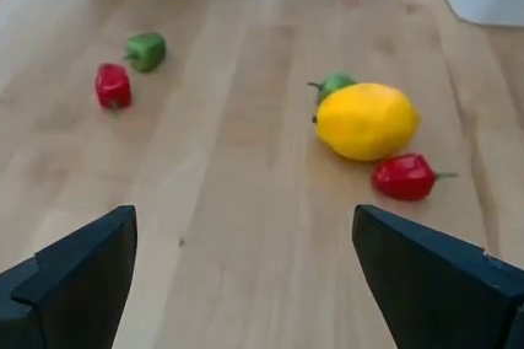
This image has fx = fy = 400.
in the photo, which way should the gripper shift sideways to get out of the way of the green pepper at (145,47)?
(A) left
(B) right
B
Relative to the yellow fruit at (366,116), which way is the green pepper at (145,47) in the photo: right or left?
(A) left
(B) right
A
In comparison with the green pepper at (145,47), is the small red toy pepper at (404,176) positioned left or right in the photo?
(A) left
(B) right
B
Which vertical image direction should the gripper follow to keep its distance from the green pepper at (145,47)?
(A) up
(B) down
B
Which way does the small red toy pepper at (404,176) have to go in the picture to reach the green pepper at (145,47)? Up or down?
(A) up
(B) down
A
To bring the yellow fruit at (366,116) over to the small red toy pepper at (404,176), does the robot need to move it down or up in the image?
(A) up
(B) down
B
